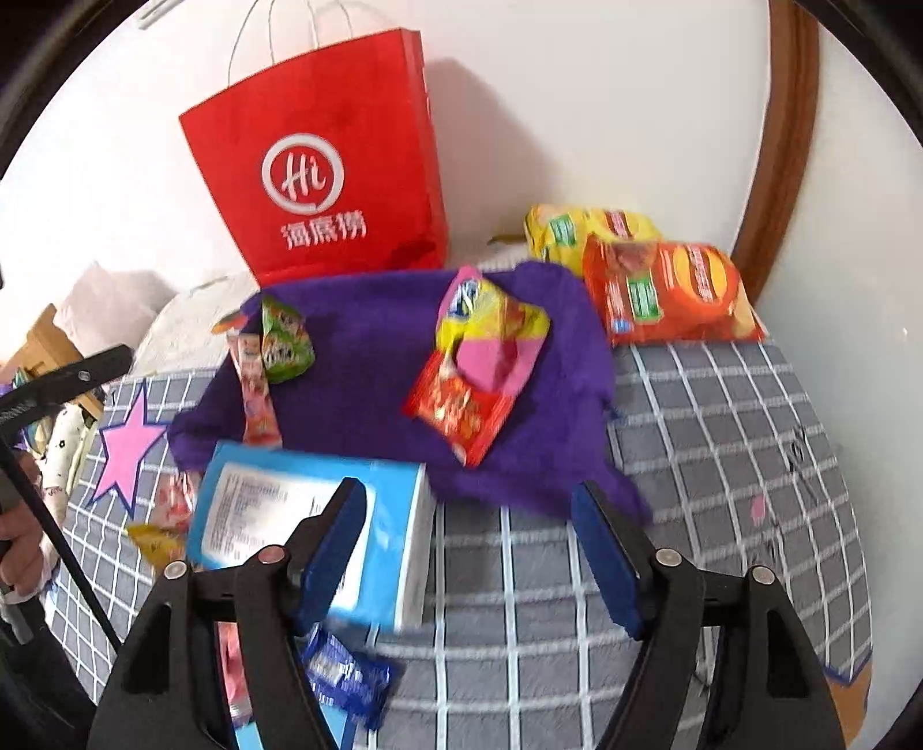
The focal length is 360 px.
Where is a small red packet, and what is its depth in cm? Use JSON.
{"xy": [456, 410], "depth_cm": 24.2}
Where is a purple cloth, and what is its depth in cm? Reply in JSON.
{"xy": [370, 375], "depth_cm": 30.0}
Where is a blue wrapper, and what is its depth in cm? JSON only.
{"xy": [346, 675], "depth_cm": 15.1}
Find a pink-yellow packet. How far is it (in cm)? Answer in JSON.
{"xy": [491, 329], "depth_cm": 25.3}
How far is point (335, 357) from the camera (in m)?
0.316
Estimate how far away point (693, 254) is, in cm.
27.8
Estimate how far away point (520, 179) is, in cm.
38.1
